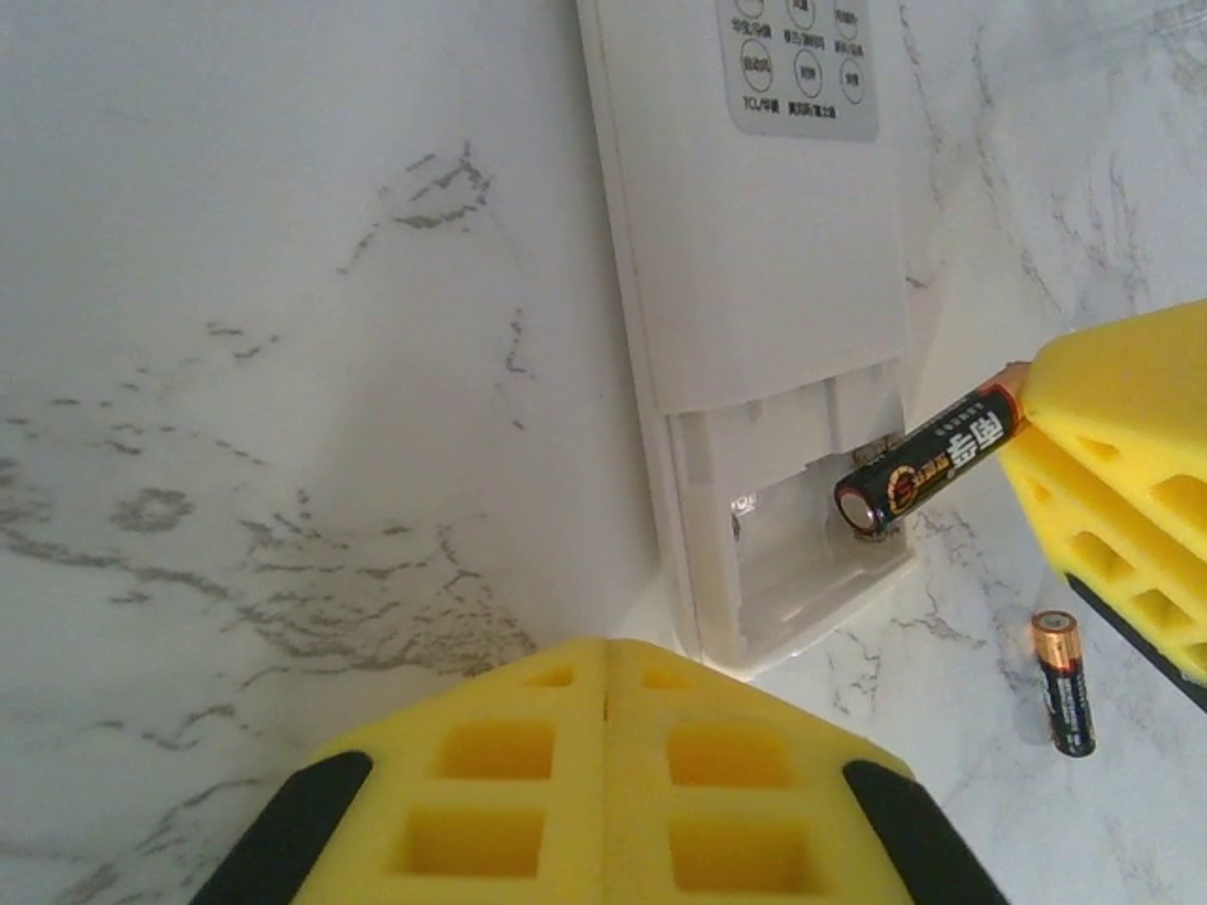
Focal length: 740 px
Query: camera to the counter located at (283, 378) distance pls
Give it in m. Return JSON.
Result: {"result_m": 0.072}
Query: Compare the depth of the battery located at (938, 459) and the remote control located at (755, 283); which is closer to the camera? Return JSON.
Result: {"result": "remote control"}
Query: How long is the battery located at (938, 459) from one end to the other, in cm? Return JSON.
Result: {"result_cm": 3.5}
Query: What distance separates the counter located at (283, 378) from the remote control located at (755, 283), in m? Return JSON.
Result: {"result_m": 0.057}
